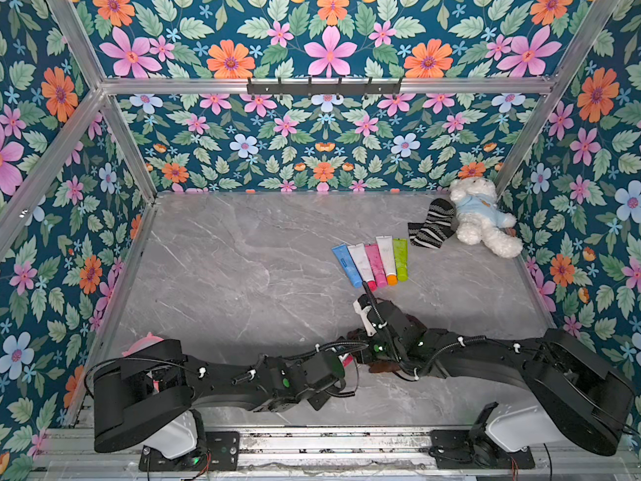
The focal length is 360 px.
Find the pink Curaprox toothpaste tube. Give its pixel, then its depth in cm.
(373, 251), 106.4 cm
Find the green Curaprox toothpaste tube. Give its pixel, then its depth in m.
(401, 245), 1.080 m
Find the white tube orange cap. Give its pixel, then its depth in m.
(385, 243), 1.082 m
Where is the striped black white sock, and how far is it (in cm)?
(441, 221), 112.1 cm
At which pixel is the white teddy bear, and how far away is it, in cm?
(480, 221), 104.4 cm
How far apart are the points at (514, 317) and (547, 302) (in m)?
0.17
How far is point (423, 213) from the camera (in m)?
1.17
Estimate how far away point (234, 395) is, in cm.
52.3
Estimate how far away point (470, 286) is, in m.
1.01
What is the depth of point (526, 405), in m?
0.56
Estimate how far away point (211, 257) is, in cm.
106.8
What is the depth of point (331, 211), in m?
1.17
